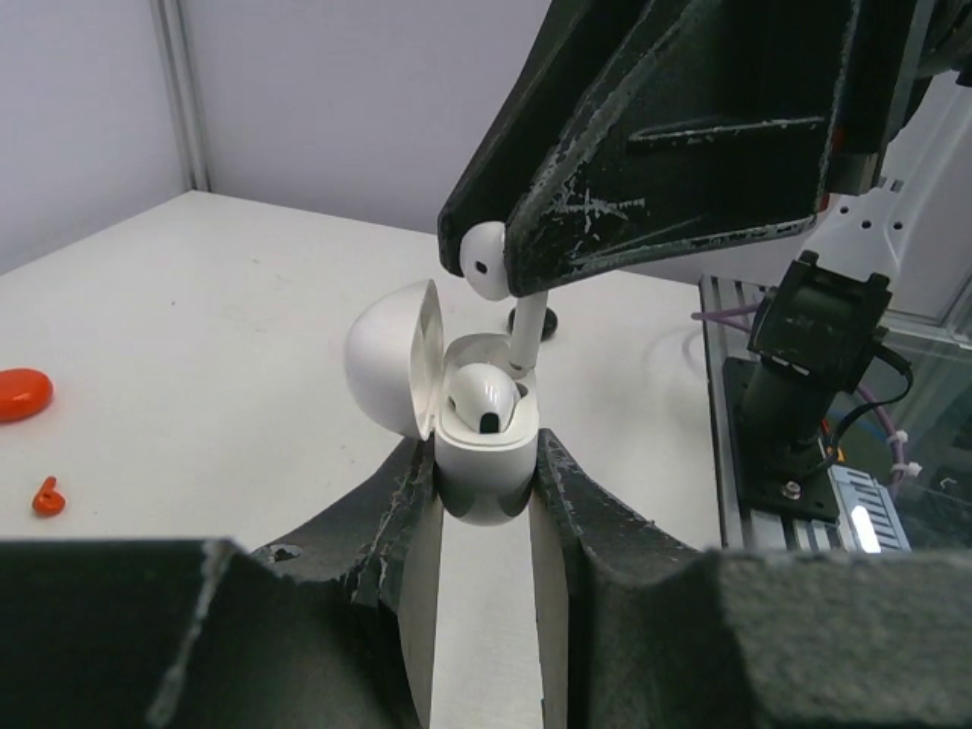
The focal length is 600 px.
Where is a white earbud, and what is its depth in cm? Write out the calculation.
Pixel: (480, 254)
Edges: (480, 224), (486, 298)
Apparent size = √((486 - 480)² + (298 - 224)²) = 74 px
Physical size ≈ 1.4 cm
Distance from the camera = focal length × physical size / apparent size = 600 × 1.4 / 74 = 11.4 cm
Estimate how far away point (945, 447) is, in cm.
51.1
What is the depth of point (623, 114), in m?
0.11
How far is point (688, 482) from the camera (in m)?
0.44
